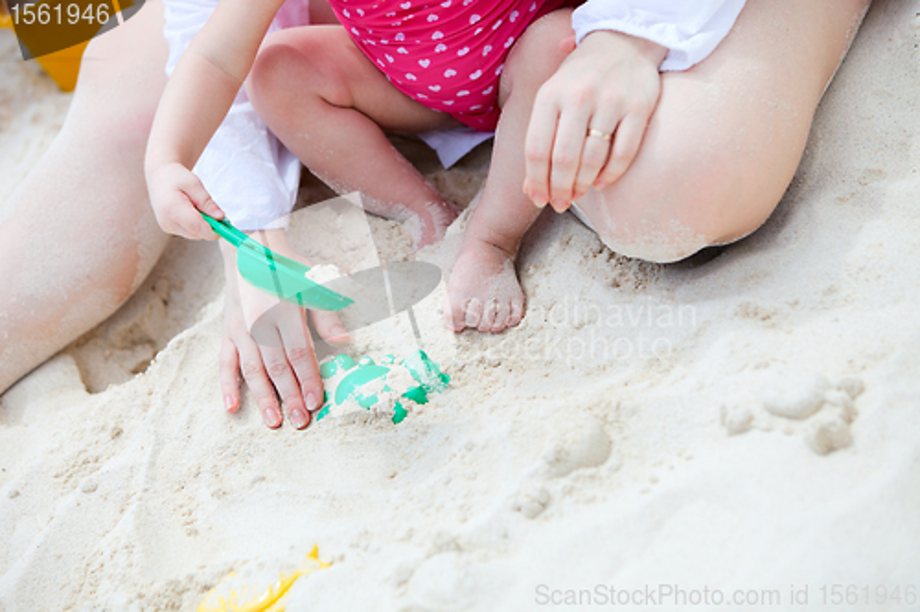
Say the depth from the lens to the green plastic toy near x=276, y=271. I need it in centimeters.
64.2

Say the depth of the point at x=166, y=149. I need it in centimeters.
66.6

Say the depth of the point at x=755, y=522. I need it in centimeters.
45.1

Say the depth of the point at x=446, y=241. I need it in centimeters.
76.2

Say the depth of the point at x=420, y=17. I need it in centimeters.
69.7

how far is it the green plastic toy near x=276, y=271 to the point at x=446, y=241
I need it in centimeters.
17.8

